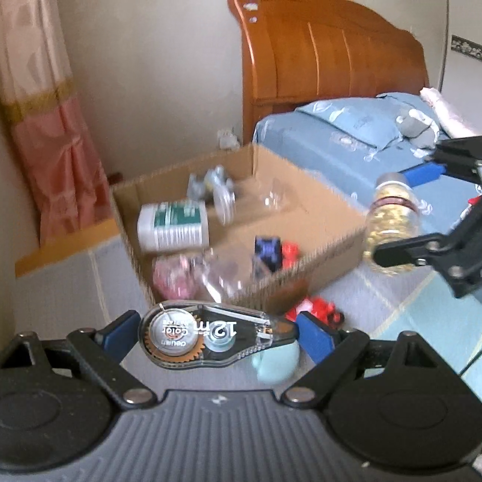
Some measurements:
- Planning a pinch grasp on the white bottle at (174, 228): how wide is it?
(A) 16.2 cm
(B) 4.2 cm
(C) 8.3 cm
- (C)
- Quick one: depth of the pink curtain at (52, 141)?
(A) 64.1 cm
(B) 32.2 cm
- (A)
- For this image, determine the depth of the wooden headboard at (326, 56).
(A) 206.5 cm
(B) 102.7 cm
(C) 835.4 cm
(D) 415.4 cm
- (B)
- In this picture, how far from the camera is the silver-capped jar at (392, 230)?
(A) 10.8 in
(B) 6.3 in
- (B)
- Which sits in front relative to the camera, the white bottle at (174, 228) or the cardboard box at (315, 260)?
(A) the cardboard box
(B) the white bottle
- (A)
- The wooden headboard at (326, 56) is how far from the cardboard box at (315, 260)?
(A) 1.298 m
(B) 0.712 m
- (A)
